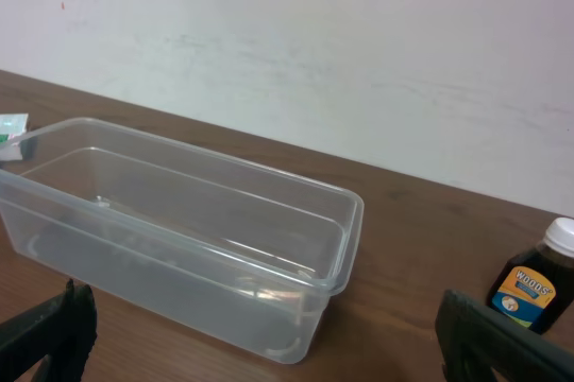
I want to know the distance between the gripper fingertips and the white cap at column 571, row 237. No need to be exact. Tell me briefly.
Answer: Around 12 inches to the white cap at column 571, row 237.
